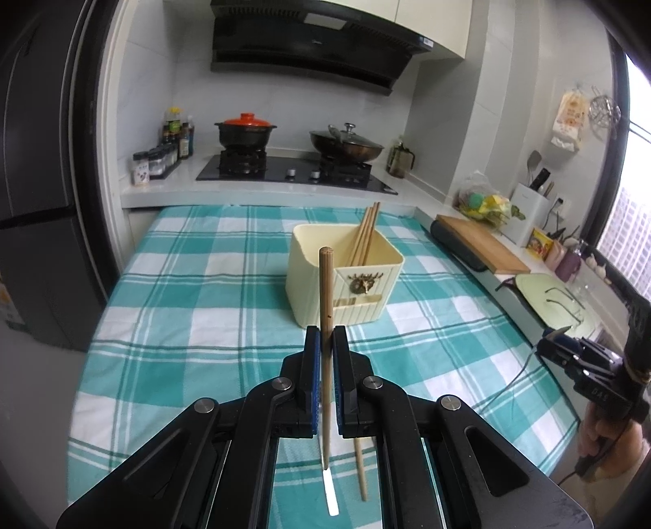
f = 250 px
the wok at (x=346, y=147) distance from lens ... 86 cm
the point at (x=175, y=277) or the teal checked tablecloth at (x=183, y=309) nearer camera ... the teal checked tablecloth at (x=183, y=309)
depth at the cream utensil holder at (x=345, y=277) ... 34 cm
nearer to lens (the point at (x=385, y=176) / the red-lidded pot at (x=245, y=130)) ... the red-lidded pot at (x=245, y=130)
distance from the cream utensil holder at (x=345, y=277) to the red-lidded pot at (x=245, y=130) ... 74 cm
